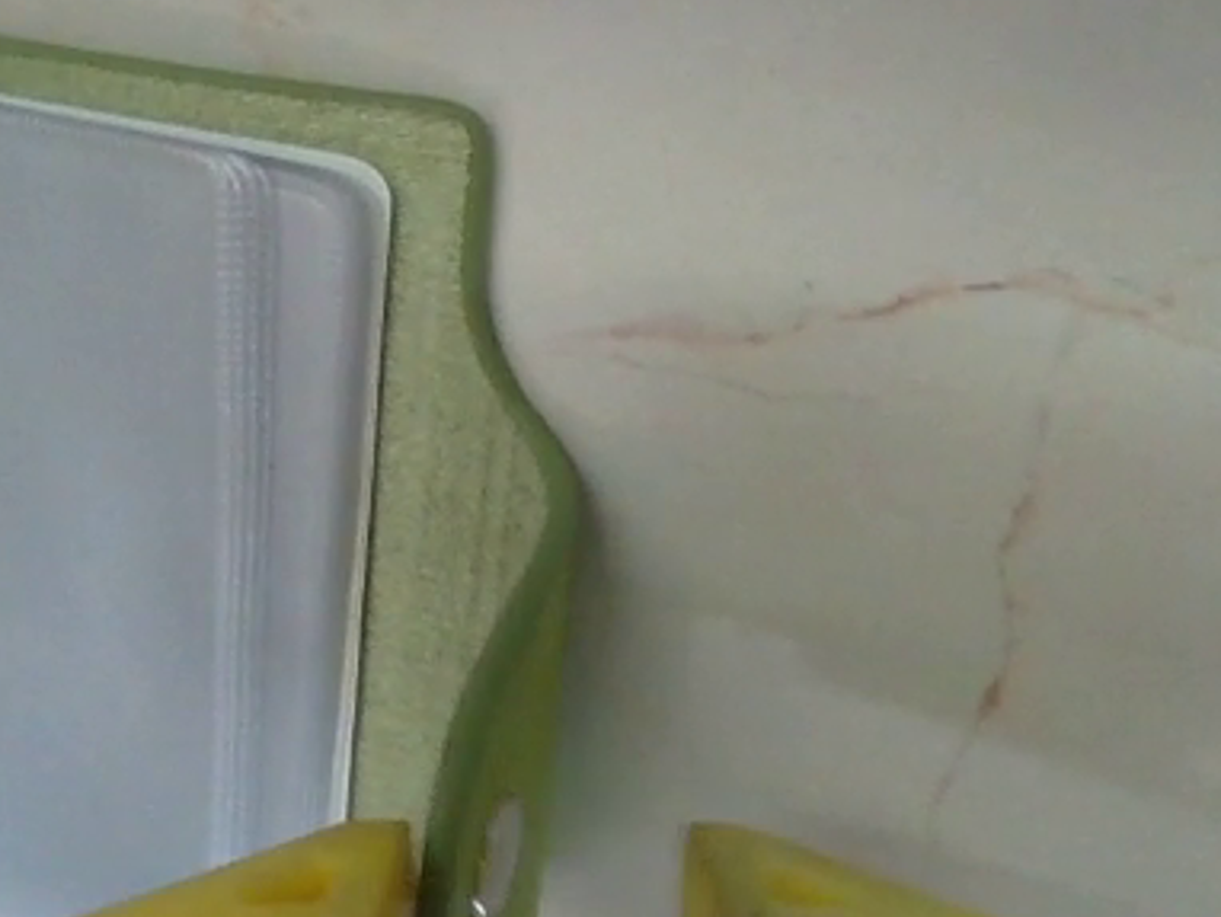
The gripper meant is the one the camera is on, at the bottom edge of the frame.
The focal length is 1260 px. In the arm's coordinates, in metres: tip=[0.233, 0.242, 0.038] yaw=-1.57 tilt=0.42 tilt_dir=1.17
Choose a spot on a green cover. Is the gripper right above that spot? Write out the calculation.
Green cover: pixel (477, 490)
Where the gripper would land: (657, 712)
Gap right in the image ≈ -0.017 m
Gap up in the image ≈ 0.020 m
Image right, in the arm's axes = (cos(yaw), sin(yaw)) = (cos(-1.57), sin(-1.57)) = (0.001, -1.000)
Image up, in the arm's axes = (-sin(yaw), cos(yaw)) = (1.000, 0.001)
Move = gap right × image right + gap up × image up = -0.017 × (0.001, -1.000) + 0.020 × (1.000, 0.001) = (0.020, 0.017) m
New position = tip + move = (0.233, 0.242) + (0.020, 0.017) = (0.253, 0.259) m
Length of the move = √(0.020² + 0.017²) = 0.026 m
Lined up (within 0.02 m)? 0.026 ≥ 0.02, so no
